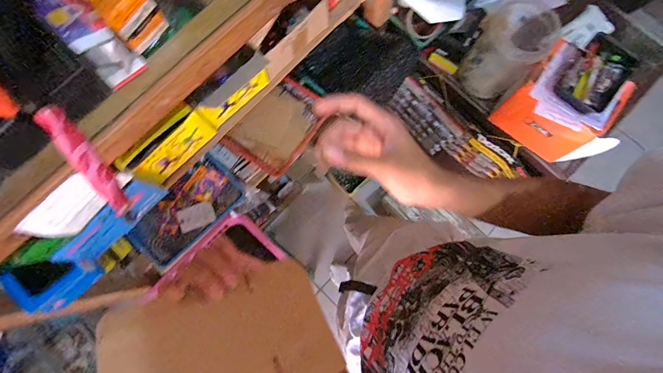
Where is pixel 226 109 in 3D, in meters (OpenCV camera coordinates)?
(-0.207, -0.152, 0.647)

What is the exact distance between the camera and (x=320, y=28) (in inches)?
28.74

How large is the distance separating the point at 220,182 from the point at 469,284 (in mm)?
702

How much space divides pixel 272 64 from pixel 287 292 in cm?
50.2

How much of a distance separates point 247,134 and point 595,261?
75.1 centimetres

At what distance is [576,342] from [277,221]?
1.242 m

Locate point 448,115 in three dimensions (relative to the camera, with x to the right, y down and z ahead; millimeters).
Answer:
(363, -220, 1010)

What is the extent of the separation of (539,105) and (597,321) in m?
0.662

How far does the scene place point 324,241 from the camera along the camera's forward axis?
4.779ft

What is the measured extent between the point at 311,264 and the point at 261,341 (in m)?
1.192

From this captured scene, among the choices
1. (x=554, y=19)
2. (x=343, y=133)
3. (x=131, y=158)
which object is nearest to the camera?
(x=343, y=133)

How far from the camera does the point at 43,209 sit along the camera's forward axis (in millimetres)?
421

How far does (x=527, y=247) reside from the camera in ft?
1.092

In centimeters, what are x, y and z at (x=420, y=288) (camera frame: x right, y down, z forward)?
(11.3, 12.9, 41.3)

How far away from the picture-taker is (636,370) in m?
0.189

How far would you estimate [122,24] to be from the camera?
1.203 ft

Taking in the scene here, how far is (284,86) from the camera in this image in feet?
2.793

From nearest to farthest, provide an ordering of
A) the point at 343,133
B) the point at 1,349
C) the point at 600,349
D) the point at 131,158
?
1. the point at 600,349
2. the point at 343,133
3. the point at 131,158
4. the point at 1,349

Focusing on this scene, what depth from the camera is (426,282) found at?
414 mm

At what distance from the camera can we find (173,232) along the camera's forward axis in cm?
86.2

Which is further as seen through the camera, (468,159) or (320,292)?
(320,292)

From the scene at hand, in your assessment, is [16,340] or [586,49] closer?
[586,49]

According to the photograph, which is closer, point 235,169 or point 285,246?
point 235,169
